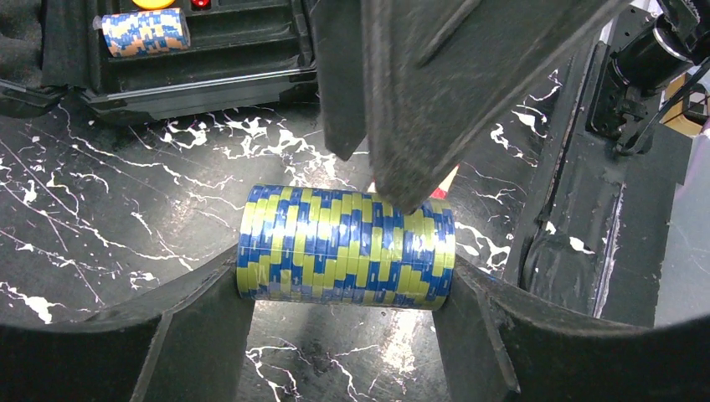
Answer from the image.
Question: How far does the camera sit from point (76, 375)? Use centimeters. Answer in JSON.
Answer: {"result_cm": 5.2}

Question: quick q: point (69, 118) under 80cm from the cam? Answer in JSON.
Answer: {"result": true}

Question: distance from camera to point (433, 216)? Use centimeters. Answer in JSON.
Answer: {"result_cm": 11.4}

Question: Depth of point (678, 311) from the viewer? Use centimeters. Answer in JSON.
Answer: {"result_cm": 33.9}

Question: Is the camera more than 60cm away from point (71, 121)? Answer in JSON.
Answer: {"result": false}

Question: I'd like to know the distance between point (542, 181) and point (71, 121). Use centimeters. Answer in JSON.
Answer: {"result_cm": 46.8}

